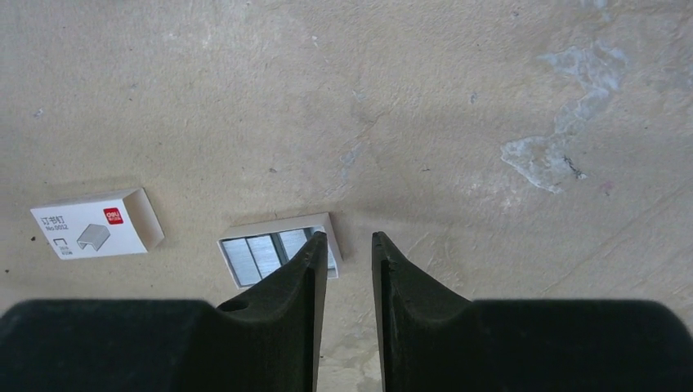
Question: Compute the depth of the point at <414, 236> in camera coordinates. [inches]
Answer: Around 6.7 inches

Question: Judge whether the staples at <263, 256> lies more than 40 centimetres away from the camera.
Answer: No

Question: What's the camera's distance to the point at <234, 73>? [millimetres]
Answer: Around 149 millimetres

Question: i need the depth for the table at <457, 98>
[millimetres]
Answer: Around 142 millimetres

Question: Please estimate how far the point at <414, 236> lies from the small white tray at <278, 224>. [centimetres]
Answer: Around 6.6 centimetres

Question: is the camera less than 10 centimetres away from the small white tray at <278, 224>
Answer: No

